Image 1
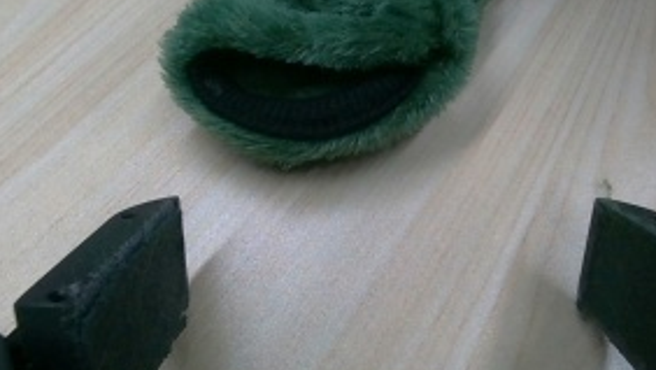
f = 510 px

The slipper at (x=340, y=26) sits 10.2 cm from the camera.
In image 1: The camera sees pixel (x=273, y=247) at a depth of 10.9 cm.
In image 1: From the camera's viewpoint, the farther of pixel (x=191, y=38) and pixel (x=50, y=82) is pixel (x=50, y=82).
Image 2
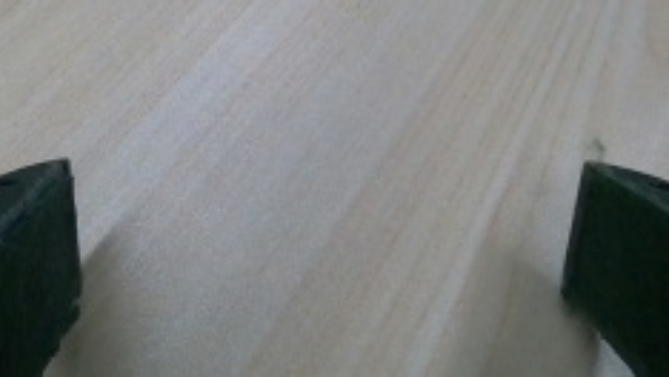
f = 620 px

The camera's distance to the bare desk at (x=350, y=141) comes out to 11.7 cm.
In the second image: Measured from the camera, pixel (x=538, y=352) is 10.4 cm away.
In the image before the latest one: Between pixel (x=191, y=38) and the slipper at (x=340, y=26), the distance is 3.0 cm.
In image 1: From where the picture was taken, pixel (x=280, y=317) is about 10.1 cm away.
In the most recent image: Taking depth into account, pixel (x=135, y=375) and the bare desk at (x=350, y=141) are 5.5 cm apart.
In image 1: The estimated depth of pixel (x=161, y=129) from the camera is 12.4 cm.
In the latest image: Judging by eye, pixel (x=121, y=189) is 10.8 cm from the camera.
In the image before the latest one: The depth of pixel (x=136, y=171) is 11.9 cm.
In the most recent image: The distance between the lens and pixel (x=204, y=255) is 10.5 cm.
